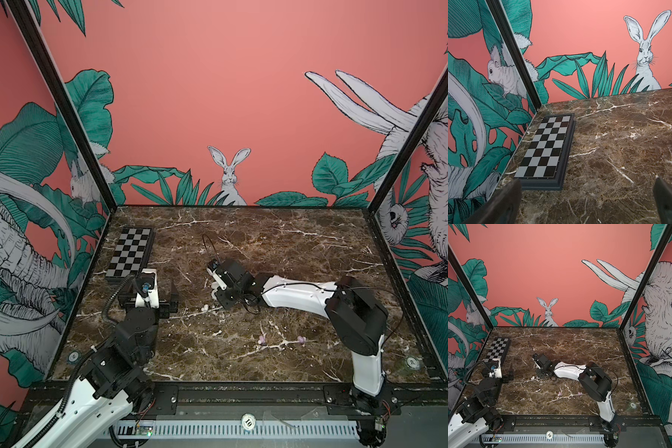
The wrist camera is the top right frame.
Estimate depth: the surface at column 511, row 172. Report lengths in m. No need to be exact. 0.45 m
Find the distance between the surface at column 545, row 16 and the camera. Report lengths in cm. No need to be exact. 53 cm
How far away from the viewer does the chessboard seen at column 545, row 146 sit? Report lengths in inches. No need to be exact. 17 in
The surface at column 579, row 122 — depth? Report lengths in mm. 524 mm
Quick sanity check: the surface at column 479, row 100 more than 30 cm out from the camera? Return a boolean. True
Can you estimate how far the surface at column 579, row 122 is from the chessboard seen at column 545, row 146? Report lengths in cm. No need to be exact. 16 cm
